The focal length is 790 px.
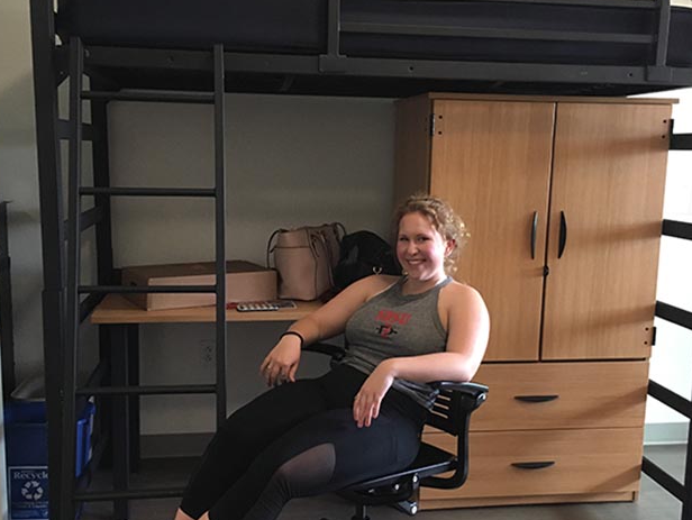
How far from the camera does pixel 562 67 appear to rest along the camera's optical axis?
250 centimetres

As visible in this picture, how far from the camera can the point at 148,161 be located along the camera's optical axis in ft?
10.7

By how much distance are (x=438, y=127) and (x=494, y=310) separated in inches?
27.6

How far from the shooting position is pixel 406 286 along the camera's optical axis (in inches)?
98.6

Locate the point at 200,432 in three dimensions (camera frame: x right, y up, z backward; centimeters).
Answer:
(-64, -76, -348)

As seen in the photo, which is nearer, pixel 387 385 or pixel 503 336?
pixel 387 385

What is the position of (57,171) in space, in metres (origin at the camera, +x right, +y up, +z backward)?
(-0.84, 0.26, -2.33)

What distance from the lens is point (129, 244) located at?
3.29m

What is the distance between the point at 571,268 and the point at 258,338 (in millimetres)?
1358

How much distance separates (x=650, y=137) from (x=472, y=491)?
1478mm

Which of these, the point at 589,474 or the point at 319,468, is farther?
the point at 589,474

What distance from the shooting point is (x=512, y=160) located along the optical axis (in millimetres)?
2842

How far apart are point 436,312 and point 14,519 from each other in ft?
5.64

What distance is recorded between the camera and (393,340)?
2374mm

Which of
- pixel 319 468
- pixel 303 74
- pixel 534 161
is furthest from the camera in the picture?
pixel 534 161

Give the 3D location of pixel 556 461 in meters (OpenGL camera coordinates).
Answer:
(0.81, -0.77, -3.00)

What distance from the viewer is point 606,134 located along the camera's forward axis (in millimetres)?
2871

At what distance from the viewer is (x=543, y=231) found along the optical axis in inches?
114

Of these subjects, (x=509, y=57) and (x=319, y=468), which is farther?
(x=509, y=57)

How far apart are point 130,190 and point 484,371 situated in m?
1.44

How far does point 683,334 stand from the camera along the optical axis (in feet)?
12.0

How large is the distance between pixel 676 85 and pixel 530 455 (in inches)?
56.2

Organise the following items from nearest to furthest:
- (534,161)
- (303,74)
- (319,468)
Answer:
(319,468) < (303,74) < (534,161)
